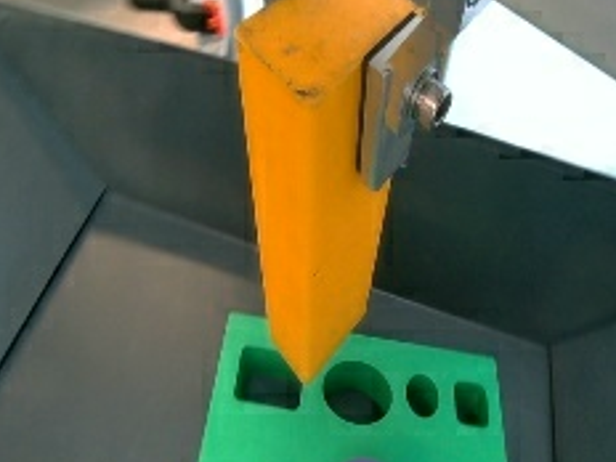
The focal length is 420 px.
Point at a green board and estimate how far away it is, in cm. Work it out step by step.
Pixel: (274, 447)
Edge pixels: (208, 427), (500, 427)
Size in pixels = 500 - 208 = 292 px
Real size ≈ 22.7 cm
Depth = focal length * real size / size in pixels = 420 * 22.7 / 292 = 32.7 cm
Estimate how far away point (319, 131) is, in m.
0.12
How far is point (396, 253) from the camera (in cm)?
41.0
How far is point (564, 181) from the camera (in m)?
0.33
